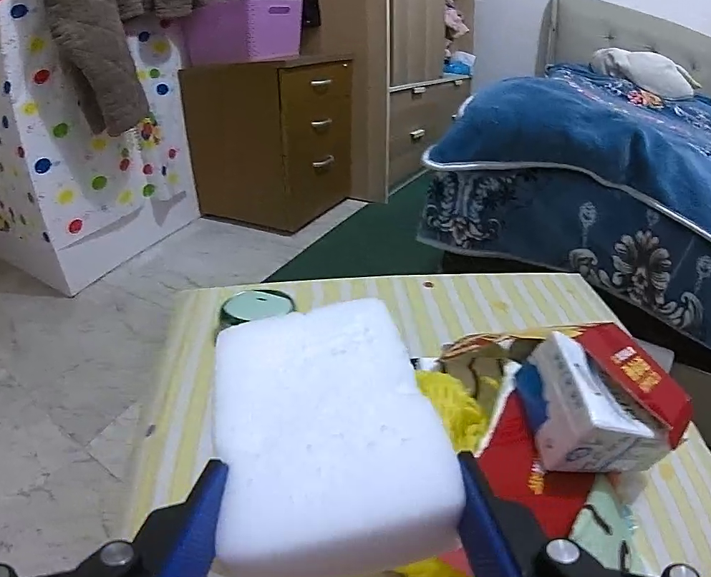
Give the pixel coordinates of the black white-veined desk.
Not in this picture.
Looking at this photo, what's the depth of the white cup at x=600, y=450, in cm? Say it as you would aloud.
White cup not visible.
